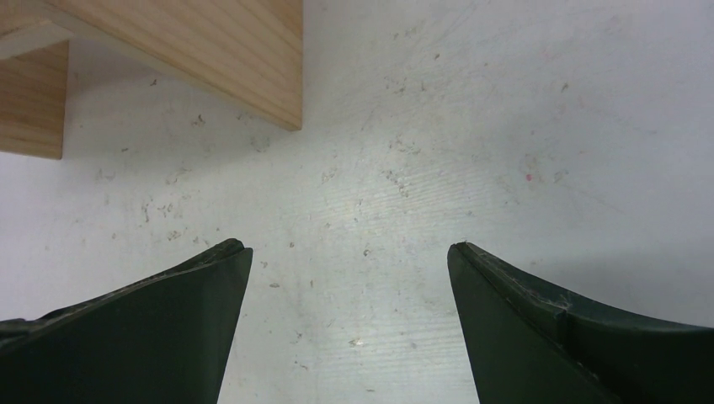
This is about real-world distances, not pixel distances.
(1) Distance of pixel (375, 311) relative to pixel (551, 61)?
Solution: Straight-line distance, pixel (551, 61) to pixel (375, 311): 25.2 centimetres.
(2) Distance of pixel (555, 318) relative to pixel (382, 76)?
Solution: Straight-line distance, pixel (382, 76) to pixel (555, 318): 30.2 centimetres.
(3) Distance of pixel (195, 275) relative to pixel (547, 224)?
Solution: Straight-line distance, pixel (547, 224) to pixel (195, 275): 26.3 centimetres.
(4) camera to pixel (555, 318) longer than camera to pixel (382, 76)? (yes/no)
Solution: no
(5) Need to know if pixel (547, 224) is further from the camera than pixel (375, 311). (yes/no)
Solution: no
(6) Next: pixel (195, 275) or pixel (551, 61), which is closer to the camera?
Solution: Comparing pixel (195, 275) with pixel (551, 61), the nearer to the camera is pixel (195, 275).
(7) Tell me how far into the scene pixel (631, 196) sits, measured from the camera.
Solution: From where the picture was taken, pixel (631, 196) is about 26.0 centimetres away.
